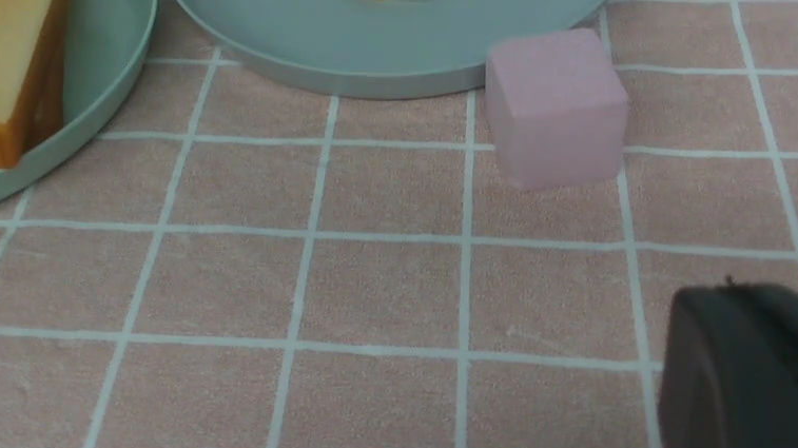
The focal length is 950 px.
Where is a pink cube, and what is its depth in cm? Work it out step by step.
Pixel: (556, 108)
Edge pixels: (545, 35), (569, 186)
Apparent size = √((569 − 545)² + (186 − 35)²) = 153 px
True size ≈ 4.8 cm
Distance from the camera = focal length × true size / apparent size = 950 × 4.8 / 153 = 29.8 cm
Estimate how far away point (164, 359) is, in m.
0.266
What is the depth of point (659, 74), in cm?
33.3
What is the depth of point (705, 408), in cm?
8.9
